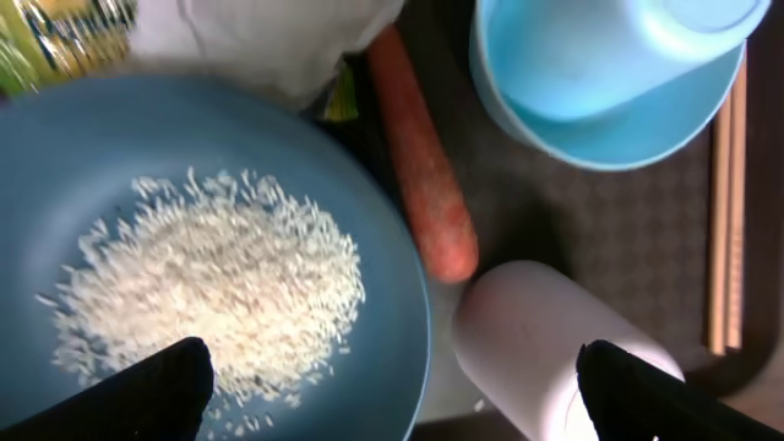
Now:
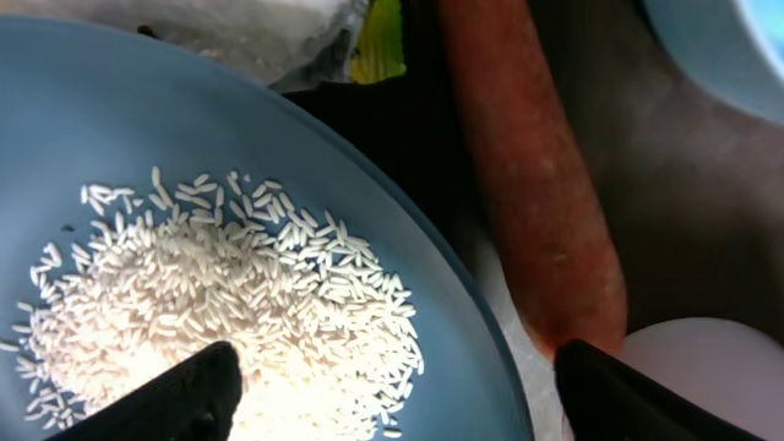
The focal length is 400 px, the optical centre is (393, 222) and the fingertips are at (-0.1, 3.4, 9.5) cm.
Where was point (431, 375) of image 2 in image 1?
[371, 303]
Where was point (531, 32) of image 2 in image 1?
[421, 99]
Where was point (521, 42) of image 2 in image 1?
[415, 103]
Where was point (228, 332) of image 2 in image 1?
[239, 273]
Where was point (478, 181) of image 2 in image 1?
[396, 175]
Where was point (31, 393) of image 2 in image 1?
[59, 339]
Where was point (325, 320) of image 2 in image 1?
[302, 266]
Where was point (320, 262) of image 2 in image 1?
[299, 229]
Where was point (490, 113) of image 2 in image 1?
[401, 138]
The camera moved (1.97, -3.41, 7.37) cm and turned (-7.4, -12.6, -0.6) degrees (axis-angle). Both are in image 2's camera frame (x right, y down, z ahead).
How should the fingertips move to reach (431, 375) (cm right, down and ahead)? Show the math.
In image 1: (371, 303)
Lens distortion: small
With the camera's turn undone = (371, 303) rotated by (7.4, 12.6, 0.6) degrees = (459, 251)
Shift in y = 251 - 375 = -124 px
Pixels from centre = 251 - 222 = 29 px
Depth = (focal length · move down - pixels from centre · move ahead) / shift = (400 · (-3.41) - 29 · 7.37) / (-124) = (-1364 - 213.73) / (-124) = -1577.73 / (-124) = 12.7 cm
Right of the camera = (x - centre x) · depth / focal length = (431 - 393) · 12.7 / 400 = 1.2 cm
Down from the camera = (y - centre y) · depth / focal length = (375 - 222) · 12.7 / 400 = 4.9 cm
Offset = (right, down, depth) - fingertips = (1.2, 4.9, 12.7) - (-0.1, 3.4, 9.5) = (1.3, 1.5, 3.2) cm
Between the fingers? no
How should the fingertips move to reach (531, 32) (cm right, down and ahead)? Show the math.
In image 1: (421, 99)
Lens distortion: small, but the point shifts too little to triangulate reliably
Depth by eye ≈ 9.2 cm
Right of the camera = (x - centre x) · depth / focal length = (531 - 393) · 9.2 / 400 = 3.2 cm
Down from the camera = (y - centre y) · depth / focal length = (32 - 222) · 9.2 / 400 = -4.4 cm
Offset = (right, down, depth) - fingertips = (3.2, -4.4, 9.2) - (-0.1, 3.4, 9.5) = (3.3, -7.8, -0.3) cm
Between the fingers? no
